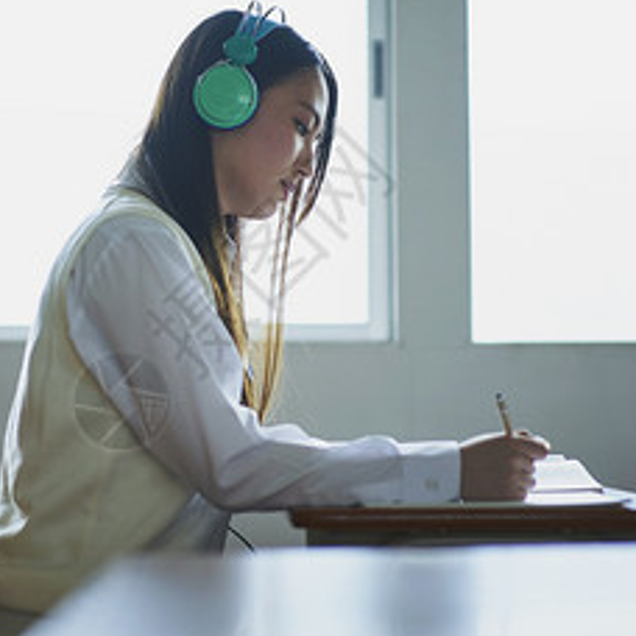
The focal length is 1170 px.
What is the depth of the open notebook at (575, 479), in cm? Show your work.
Edges: (524, 500), (629, 500)
Physical size ~ 15.2 cm
Size in the image = 629 - 524 = 105 px
Distance = focal length * physical size / size in the image = 1170 * 15.2 / 105 = 169.4 cm
